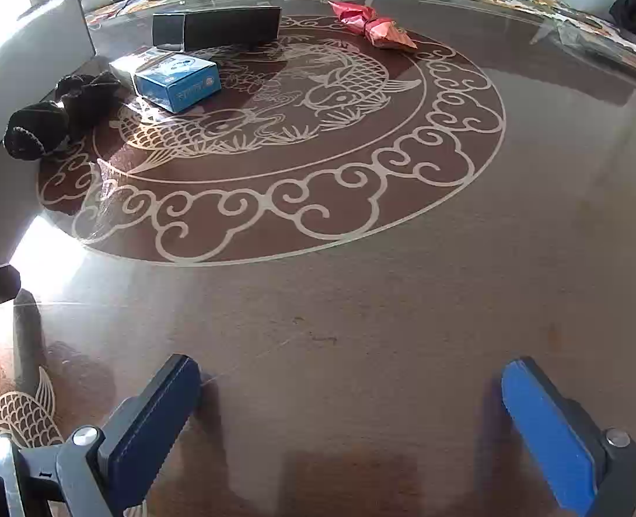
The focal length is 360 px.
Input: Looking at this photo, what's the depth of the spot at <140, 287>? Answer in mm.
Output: 139 mm
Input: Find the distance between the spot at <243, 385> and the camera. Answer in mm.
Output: 114 mm
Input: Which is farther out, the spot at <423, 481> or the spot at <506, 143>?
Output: the spot at <506, 143>
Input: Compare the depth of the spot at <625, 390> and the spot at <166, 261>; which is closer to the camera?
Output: the spot at <625, 390>
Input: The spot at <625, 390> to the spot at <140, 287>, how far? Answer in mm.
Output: 203 mm
